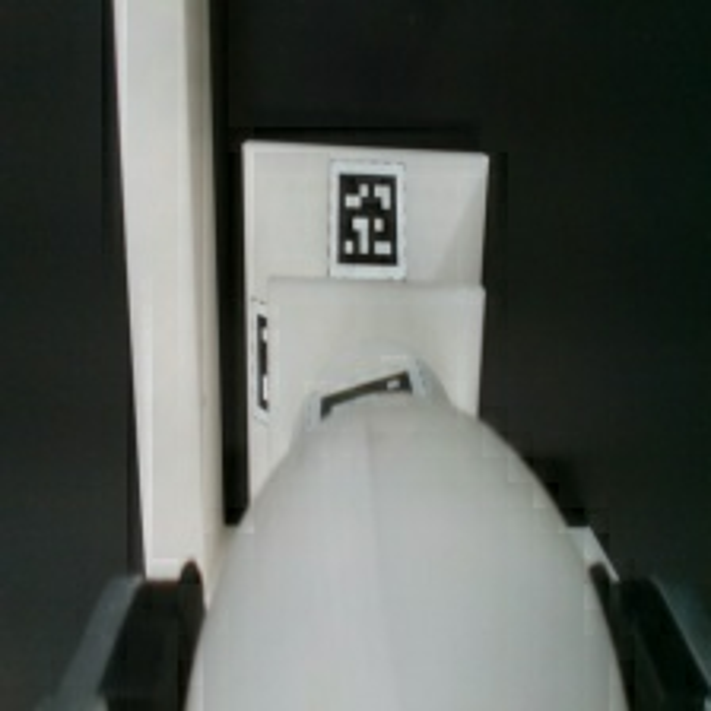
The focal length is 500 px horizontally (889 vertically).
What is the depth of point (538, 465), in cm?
20.8
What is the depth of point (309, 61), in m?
0.180
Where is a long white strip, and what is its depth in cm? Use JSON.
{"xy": [169, 255], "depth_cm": 16.0}
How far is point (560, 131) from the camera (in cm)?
18.7
